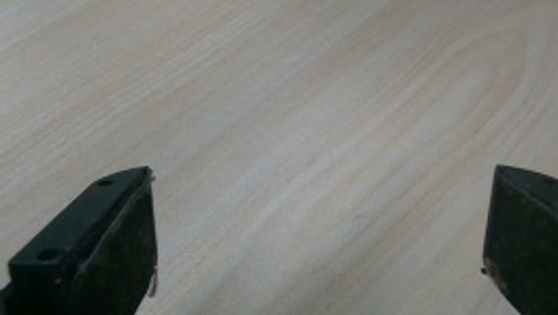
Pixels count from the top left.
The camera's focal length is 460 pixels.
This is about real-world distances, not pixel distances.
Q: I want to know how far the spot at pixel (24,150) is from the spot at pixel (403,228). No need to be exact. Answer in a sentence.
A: My estimate is 12 cm.
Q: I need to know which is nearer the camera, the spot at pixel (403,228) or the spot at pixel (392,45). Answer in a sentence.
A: That would be the spot at pixel (403,228).
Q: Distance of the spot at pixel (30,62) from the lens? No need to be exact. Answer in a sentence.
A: The spot at pixel (30,62) sits about 17 cm away.
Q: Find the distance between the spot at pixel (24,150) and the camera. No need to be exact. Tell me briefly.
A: Looks like 15 cm.
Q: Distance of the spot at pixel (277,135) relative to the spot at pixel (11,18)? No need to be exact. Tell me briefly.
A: roughly 11 cm
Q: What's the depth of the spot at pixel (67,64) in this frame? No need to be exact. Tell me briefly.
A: 17 cm.
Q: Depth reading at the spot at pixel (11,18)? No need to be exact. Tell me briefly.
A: About 18 cm from the camera.
